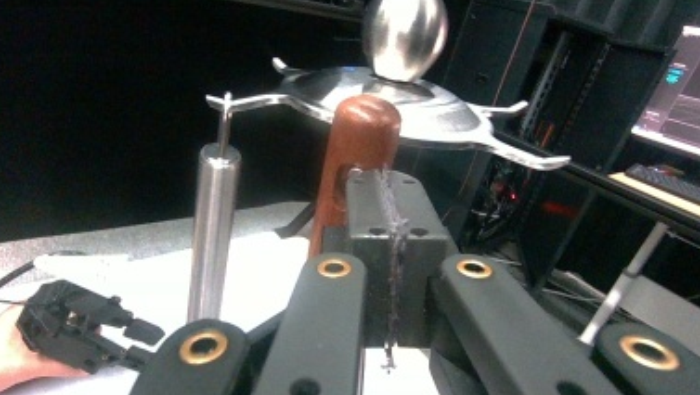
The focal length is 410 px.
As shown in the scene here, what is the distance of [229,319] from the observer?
1.786 feet

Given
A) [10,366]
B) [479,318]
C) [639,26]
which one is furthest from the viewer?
[639,26]

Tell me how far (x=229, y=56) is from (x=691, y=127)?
1.414 metres

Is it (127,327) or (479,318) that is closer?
(479,318)

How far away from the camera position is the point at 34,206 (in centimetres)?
108.8

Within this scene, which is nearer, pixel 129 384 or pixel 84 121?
pixel 129 384

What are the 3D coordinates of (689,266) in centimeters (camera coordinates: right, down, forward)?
(128.7, 26.0, 156.3)

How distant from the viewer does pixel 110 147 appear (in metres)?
1.146

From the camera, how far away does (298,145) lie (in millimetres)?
1603

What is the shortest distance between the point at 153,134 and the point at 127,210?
0.271 meters

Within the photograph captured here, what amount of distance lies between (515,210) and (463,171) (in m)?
0.589

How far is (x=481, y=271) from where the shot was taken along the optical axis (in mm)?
73

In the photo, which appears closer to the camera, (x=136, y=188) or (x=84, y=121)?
(x=84, y=121)

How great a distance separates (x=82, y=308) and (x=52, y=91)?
2.799ft

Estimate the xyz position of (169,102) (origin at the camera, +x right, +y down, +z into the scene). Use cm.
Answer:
(-54.3, -28.6, 119.2)

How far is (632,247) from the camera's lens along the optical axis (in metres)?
1.805

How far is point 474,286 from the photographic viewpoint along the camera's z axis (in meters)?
0.068

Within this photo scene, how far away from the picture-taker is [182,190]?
1.388 metres

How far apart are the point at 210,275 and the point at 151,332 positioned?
32.3cm

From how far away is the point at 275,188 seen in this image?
1.667m

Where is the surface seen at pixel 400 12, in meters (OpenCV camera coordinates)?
(0.017, -0.064, 0.138)

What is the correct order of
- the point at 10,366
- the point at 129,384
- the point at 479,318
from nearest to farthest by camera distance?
the point at 479,318, the point at 10,366, the point at 129,384

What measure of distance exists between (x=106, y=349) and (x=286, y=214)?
4.590ft
